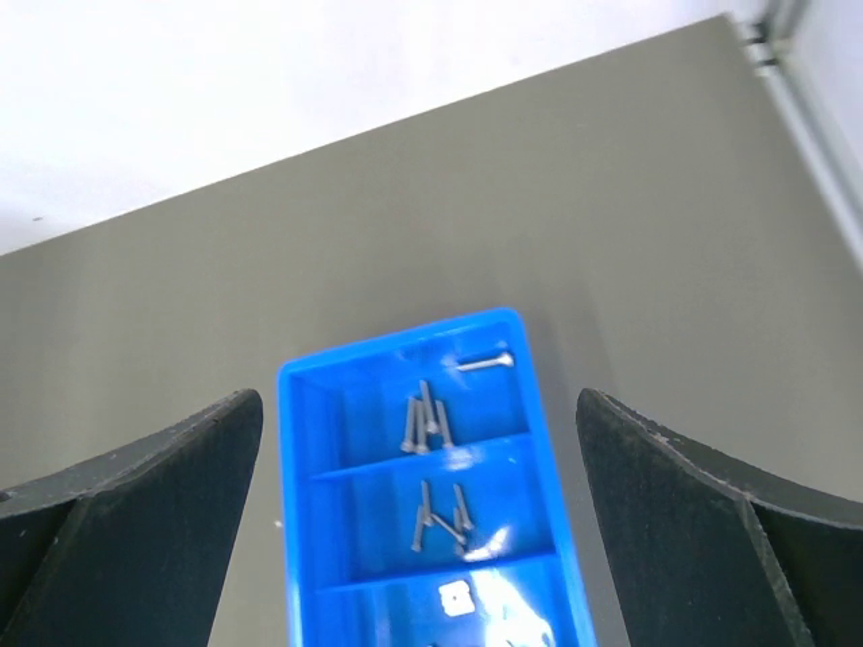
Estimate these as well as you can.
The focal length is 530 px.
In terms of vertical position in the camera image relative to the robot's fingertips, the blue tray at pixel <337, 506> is further down.
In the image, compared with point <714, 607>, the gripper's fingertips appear higher.
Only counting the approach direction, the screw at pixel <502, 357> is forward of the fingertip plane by 19.2 cm.
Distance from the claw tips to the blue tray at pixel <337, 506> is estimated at 33.6 cm.
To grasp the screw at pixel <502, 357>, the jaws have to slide right.
